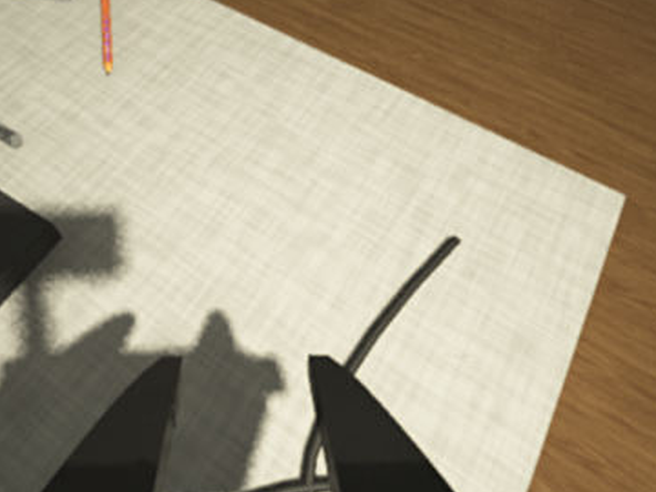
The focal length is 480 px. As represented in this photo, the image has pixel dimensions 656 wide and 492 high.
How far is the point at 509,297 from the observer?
12.50 inches

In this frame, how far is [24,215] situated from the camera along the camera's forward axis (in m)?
0.258

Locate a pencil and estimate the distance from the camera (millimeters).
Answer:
[106,20], 351 millimeters

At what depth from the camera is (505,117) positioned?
136.7cm

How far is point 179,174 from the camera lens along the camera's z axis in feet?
1.025

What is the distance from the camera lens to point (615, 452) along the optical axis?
3.412 ft

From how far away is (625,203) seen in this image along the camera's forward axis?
4.278 feet
